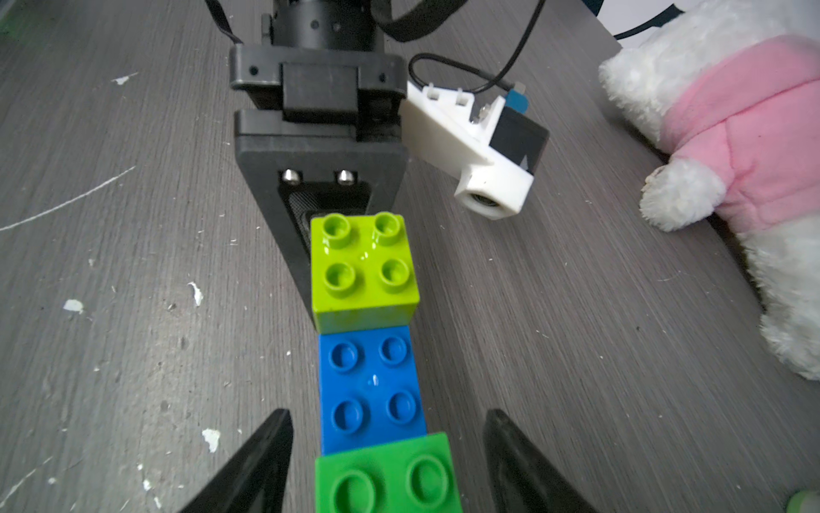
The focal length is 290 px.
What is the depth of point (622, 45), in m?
0.451
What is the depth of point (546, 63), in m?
0.367
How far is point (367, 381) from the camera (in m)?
0.088
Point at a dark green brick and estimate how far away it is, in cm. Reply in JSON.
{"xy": [386, 479], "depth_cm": 6.5}
